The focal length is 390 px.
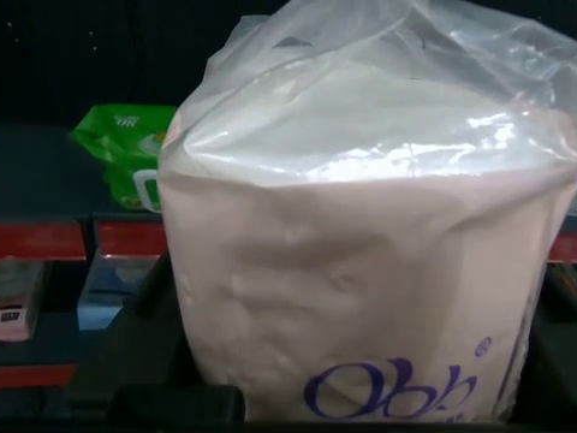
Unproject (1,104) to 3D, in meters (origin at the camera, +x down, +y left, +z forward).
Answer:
(-0.134, 0.339, 0.482)

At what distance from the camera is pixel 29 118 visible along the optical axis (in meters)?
0.47

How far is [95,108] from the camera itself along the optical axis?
341mm

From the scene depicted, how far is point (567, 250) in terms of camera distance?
0.46 metres

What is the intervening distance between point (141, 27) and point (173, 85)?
0.287 ft

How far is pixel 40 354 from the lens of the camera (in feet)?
2.33

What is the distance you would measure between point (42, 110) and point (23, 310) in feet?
1.36

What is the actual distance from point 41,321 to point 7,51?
46.6 centimetres

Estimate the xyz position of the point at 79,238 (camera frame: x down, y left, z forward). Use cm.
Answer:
(2.2, 20.6, 39.9)

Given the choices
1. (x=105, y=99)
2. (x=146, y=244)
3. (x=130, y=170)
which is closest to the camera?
(x=130, y=170)

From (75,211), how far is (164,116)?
0.465ft

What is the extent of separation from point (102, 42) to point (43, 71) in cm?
8.4

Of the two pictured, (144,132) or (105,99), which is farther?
(105,99)

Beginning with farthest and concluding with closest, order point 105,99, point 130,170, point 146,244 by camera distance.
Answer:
1. point 105,99
2. point 146,244
3. point 130,170

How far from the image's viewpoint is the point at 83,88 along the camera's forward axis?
51.6 centimetres

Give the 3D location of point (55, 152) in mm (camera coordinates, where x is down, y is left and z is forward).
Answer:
(-71, 256, 446)

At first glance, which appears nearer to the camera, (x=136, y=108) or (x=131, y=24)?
(x=136, y=108)

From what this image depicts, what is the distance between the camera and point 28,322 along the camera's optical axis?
28.22 inches

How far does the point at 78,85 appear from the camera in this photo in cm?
51.8

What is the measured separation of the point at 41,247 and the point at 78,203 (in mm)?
55

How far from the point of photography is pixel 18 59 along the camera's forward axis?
1.743 feet

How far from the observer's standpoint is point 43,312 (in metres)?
0.75

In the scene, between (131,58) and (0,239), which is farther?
(131,58)
